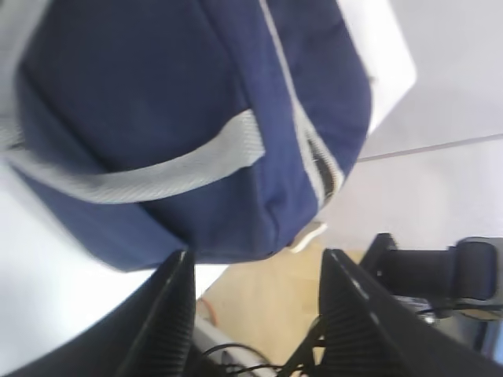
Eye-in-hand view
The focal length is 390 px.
Looking at the wrist camera feed, what's the up/down separation between the bag at (x=201, y=125) and the gripper's pointing line (metres)? No need to be exact. Answer: A correction of 0.03 meters up.
does the tool need to go right to center on the bag at (x=201, y=125)
(Y/N) Answer: N.
I need the approach-axis distance from the fingertips to the bag at (x=201, y=125). I need it in metres. No need to be exact. Answer: Around 0.07 meters forward.
